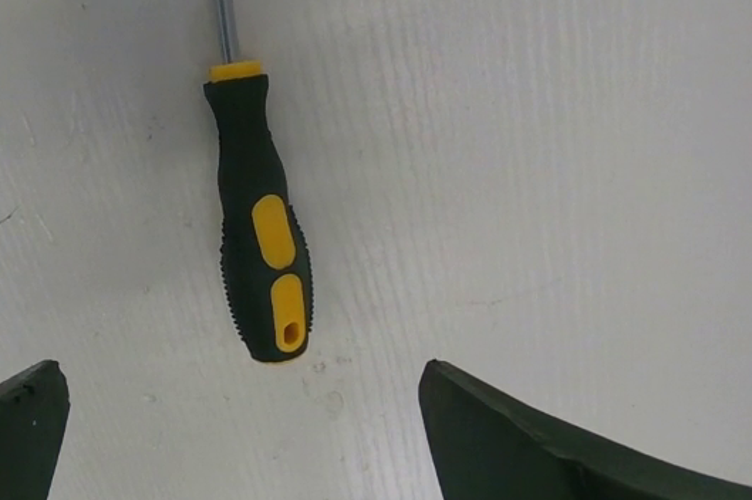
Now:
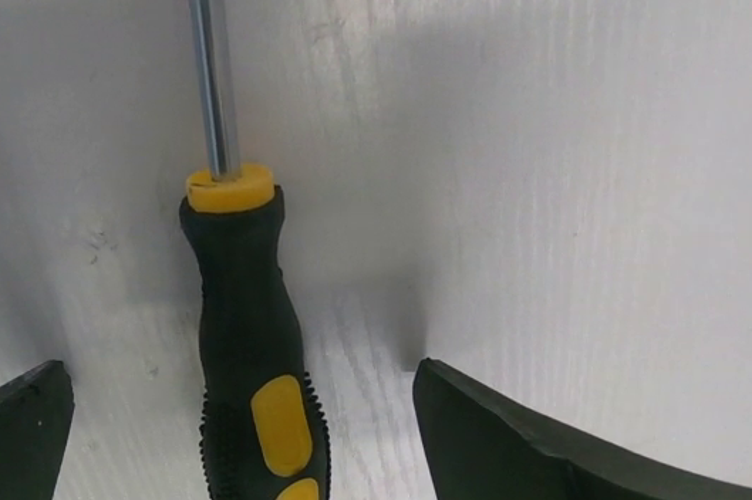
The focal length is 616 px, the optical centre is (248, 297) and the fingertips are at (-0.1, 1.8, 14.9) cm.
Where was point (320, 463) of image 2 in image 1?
[302, 265]
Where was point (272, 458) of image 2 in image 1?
[267, 254]
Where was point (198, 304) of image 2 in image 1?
[216, 154]
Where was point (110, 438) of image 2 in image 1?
[161, 281]
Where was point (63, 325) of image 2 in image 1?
[129, 187]
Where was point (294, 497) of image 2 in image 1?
[285, 288]
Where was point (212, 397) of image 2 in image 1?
[227, 218]
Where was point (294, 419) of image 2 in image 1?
[281, 228]
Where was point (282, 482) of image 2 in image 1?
[275, 273]
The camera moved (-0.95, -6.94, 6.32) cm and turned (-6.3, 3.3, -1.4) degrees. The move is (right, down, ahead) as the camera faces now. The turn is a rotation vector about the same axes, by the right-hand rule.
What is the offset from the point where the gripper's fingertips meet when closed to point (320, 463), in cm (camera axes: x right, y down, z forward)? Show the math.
Match in image 1: (302, 265)
Lens distortion: small
With the camera's turn undone = (302, 265) rotated by (6.3, -3.3, 1.4) degrees = (268, 198)
Disparity in y = 198 - 463 = -265 px
Pixels from centre = 198 - 297 = -99 px
Depth = (focal length · move down - pixels from centre · move ahead) / disparity = (616 · (-6.94) - (-99) · 6.32) / (-265) = (-4275.04 - (-625.68)) / (-265) = -3649.36 / (-265) = 13.8 cm
Right of the camera = (x - centre x) · depth / focal length = (320 - 248) · 13.8 / 616 = 1.6 cm
Down from the camera = (y - centre y) · depth / focal length = (463 - 297) · 13.8 / 616 = 3.7 cm
From the fingertips = (right, down, depth) - fingertips = (1.6, 3.7, 13.8) - (-0.1, 1.8, 14.9) = (1.7, 1.9, -1.1) cm
Between the fingers? yes
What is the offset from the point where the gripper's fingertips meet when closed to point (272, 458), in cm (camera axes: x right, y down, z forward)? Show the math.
Match in image 1: (267, 254)
Lens distortion: small
With the camera's turn undone = (267, 254) rotated by (6.3, -3.3, 1.4) degrees = (233, 185)
Disparity in y = 185 - 458 = -273 px
Pixels from centre = 185 - 297 = -112 px
Depth = (focal length · move down - pixels from centre · move ahead) / disparity = (616 · (-6.94) - (-112) · 6.32) / (-273) = (-4275.04 - (-707.84)) / (-273) = -3567.2 / (-273) = 13.1 cm
Right of the camera = (x - centre x) · depth / focal length = (272 - 248) · 13.1 / 616 = 0.5 cm
Down from the camera = (y - centre y) · depth / focal length = (458 - 297) · 13.1 / 616 = 3.4 cm
From the fingertips = (right, down, depth) - fingertips = (0.5, 3.4, 13.1) - (-0.1, 1.8, 14.9) = (0.6, 1.6, -1.8) cm
Between the fingers? yes
